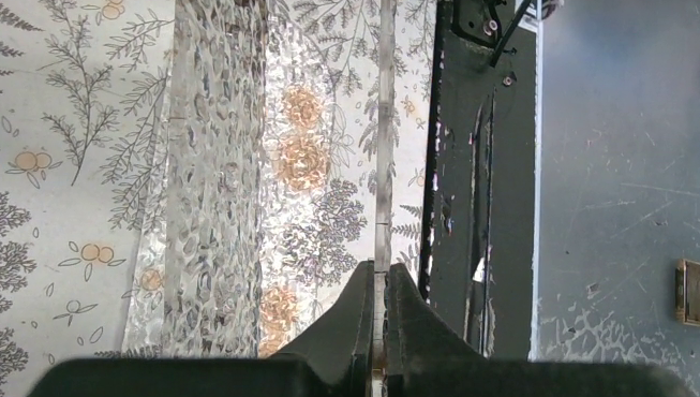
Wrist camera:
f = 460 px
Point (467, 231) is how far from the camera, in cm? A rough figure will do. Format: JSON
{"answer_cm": 40}

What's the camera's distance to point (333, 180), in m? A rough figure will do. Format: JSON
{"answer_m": 0.35}

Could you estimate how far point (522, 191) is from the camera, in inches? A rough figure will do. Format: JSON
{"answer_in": 17}

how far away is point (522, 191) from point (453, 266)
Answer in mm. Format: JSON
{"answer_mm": 111}

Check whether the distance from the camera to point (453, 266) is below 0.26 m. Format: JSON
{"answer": false}

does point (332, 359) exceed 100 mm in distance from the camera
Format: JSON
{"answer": false}

